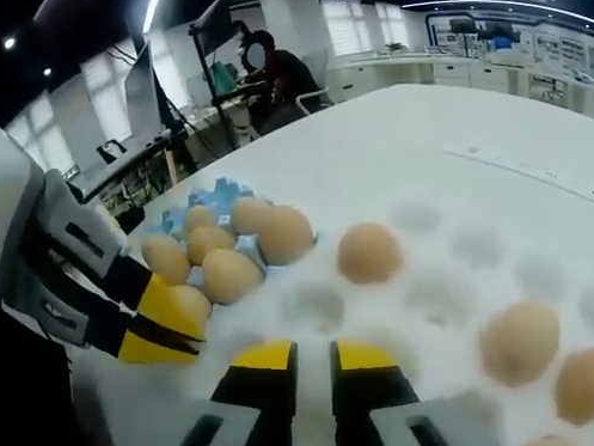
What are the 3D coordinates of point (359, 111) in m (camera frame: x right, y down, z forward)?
(0.160, -0.293, 0.602)

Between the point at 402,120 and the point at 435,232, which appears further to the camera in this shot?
the point at 402,120

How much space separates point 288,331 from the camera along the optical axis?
13.2cm

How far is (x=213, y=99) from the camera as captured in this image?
5.177 feet

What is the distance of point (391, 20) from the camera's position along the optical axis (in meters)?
3.892

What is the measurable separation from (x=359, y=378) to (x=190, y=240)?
175mm

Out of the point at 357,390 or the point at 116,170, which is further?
the point at 116,170

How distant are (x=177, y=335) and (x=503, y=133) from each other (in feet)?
1.744

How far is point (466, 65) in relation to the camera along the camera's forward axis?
5.434 feet

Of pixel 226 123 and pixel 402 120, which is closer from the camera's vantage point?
pixel 402 120

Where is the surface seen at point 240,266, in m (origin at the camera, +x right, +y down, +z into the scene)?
(-0.039, 0.030, 0.171)

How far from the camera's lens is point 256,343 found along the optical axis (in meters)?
0.130

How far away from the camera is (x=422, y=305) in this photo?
119 millimetres

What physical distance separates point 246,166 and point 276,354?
42.2cm

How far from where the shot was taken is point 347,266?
5.93 inches

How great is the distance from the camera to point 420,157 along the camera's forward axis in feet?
1.039

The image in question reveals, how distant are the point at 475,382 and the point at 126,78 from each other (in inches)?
39.04
